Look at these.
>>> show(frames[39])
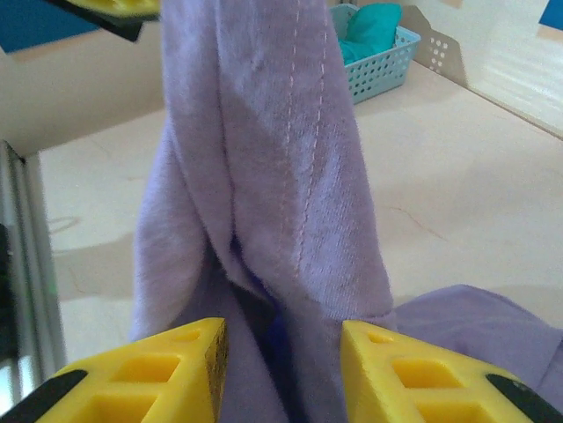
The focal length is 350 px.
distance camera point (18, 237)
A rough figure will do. About 0.45 m.
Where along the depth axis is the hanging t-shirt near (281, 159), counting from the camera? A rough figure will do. About 0.08 m.
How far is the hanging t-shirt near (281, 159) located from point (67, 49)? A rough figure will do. About 0.63 m.
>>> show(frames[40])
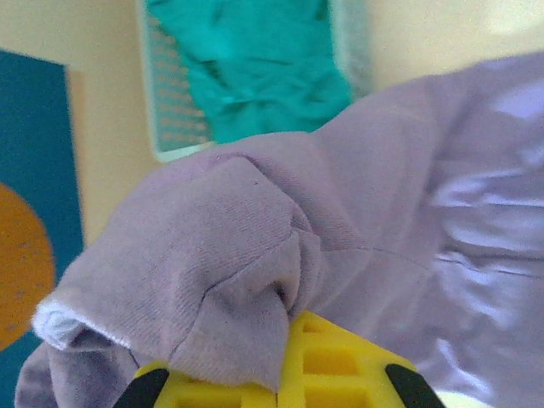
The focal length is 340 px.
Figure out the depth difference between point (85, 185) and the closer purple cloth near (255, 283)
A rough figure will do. About 0.28 m.
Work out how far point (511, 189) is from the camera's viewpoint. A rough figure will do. About 0.23 m.
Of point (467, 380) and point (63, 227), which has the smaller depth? Point (467, 380).
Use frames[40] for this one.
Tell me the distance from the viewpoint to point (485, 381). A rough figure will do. About 0.24 m.
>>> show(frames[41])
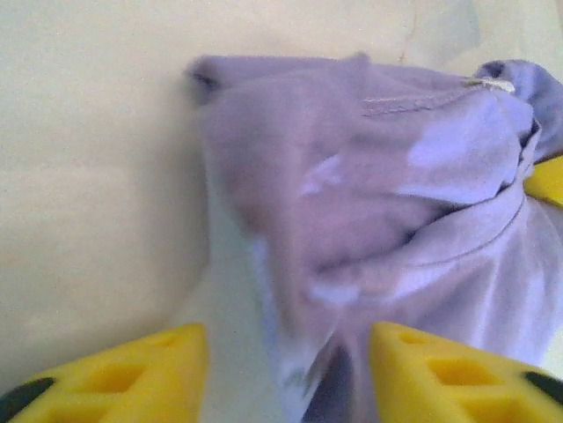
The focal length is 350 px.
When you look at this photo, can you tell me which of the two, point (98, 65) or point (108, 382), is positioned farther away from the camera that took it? Point (98, 65).
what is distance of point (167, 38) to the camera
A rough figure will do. About 0.11 m.
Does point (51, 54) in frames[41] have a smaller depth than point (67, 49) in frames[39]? Yes.
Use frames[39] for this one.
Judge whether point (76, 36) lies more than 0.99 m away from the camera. No.
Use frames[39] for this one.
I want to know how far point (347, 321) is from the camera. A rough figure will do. About 0.09 m.
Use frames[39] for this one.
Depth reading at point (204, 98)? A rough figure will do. About 0.08 m.
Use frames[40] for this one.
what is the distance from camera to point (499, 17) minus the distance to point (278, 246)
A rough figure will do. About 0.16 m.
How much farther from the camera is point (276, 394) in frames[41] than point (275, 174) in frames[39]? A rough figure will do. 0.03 m.
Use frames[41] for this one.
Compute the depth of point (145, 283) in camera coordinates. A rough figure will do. About 0.10 m.
